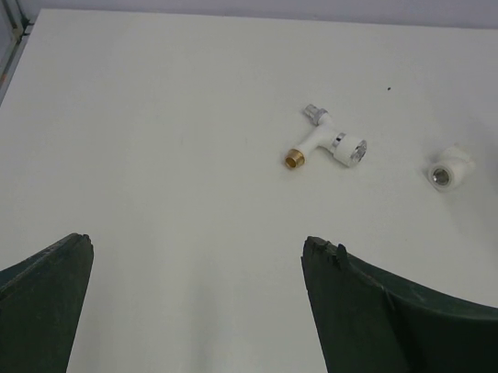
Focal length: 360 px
Question: From this vantage point, how far off is the small white fitting at (446, 175)? Tell me briefly.
Answer: Its depth is about 44.7 cm.

Question: distance from camera to the white elbow fitting at (347, 149)? Tell me briefly.
Answer: The depth is 45.0 cm.

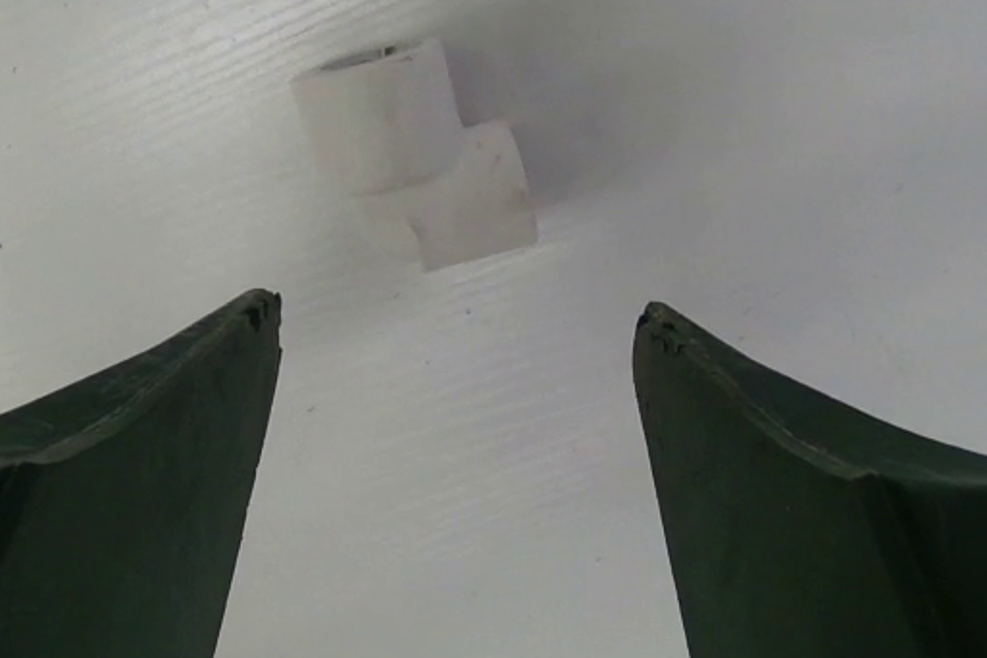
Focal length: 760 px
Question: From this vantage point, how far off is the plain white elbow fitting? Tell me briefly.
Answer: Its depth is about 18.2 cm.

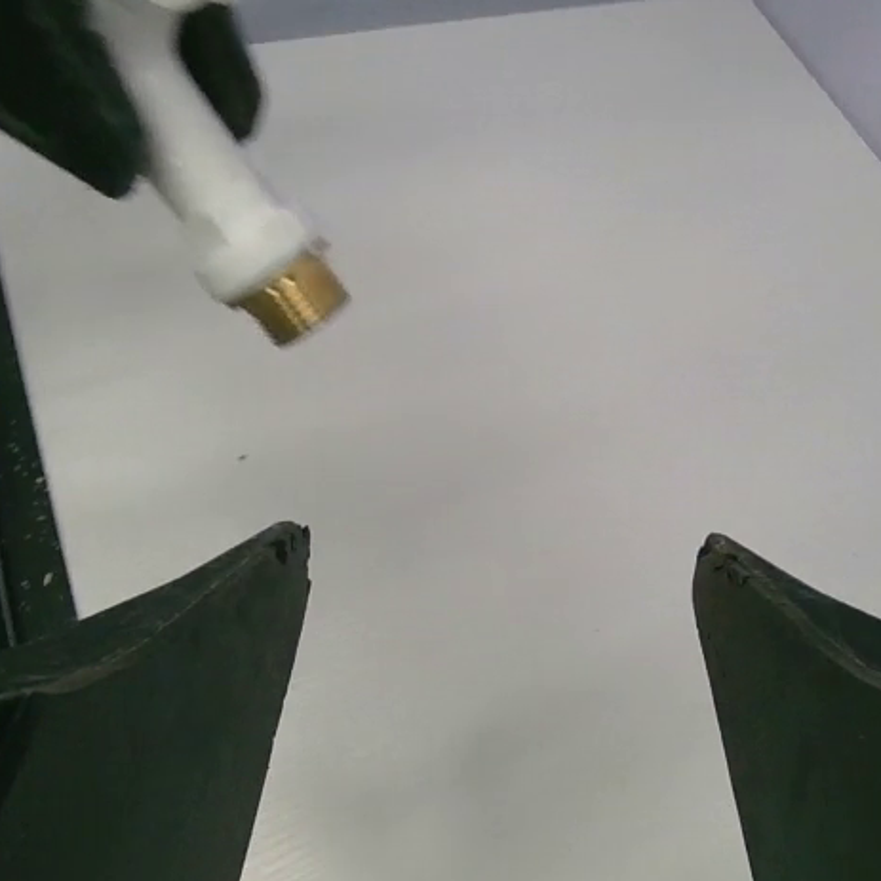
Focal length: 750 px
Question: From this vantage point, how far off is the plain white elbow fitting? Tell me briefly.
Answer: Its depth is about 14.2 cm.

